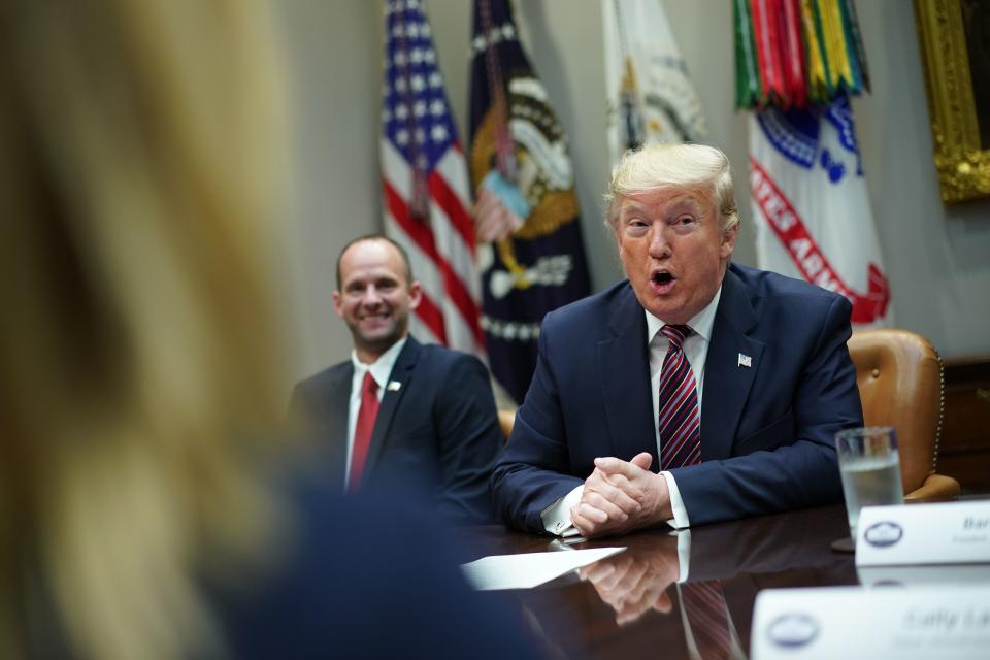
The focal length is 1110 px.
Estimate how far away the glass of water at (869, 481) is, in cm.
164.6
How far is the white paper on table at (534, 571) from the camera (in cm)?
181.2
